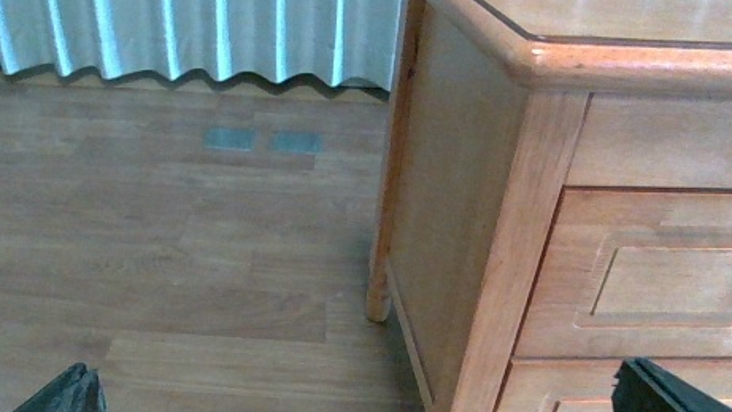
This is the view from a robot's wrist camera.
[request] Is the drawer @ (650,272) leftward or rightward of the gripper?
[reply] right
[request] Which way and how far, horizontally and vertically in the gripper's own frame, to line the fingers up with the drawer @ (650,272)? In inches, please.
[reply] 10.0in to the right / 6.7in down
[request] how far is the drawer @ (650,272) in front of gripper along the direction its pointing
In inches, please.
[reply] 12.5in
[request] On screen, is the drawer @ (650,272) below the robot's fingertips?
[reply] no
